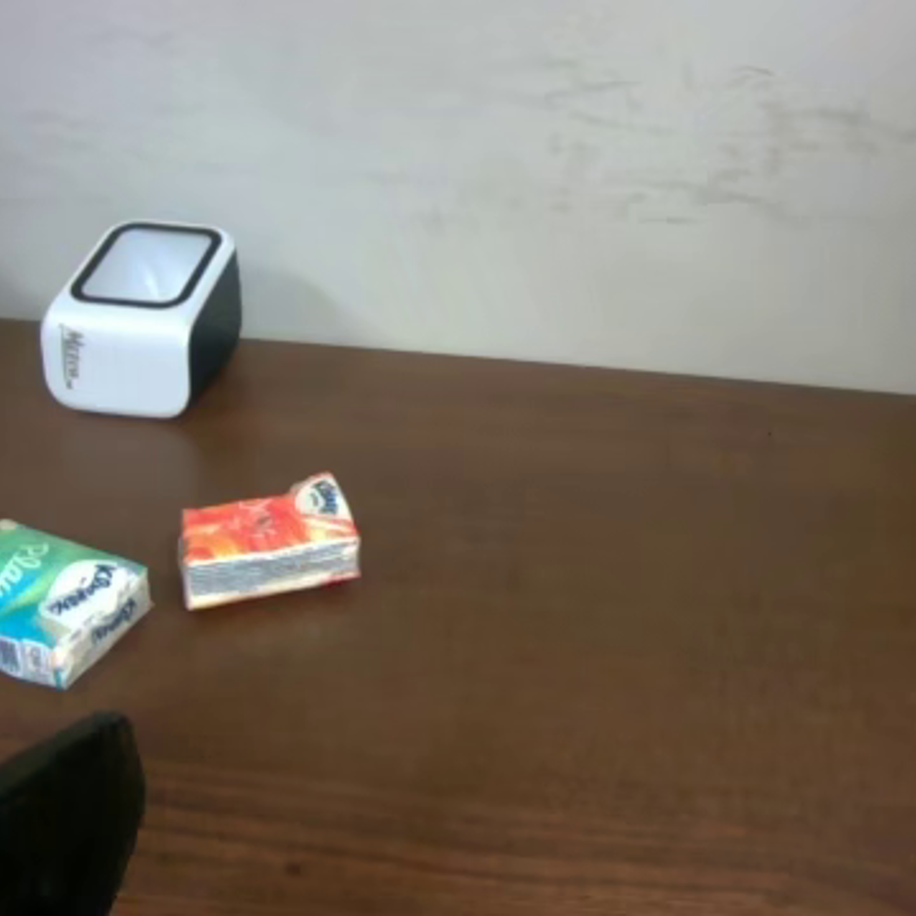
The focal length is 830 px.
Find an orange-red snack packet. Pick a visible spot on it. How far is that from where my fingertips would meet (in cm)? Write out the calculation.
Where the fingertips would meet: at (535, 758), depth ≈ 9.5 cm
Orange-red snack packet: at (270, 545), depth ≈ 35.6 cm
Forward = object depth - fingertip depth = 35.6 - 9.5 = 26.1 cm
Right of the fingertips ≈ -11.5 cm
Down from the fingertips ≈ 0.4 cm
Distance = √(forward² + right² + down²) = √(26.1² + (-11.5)² + 0.4²) = 28.5 cm
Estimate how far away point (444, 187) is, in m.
0.576
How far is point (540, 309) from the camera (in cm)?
61.7
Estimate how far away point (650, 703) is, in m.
0.333
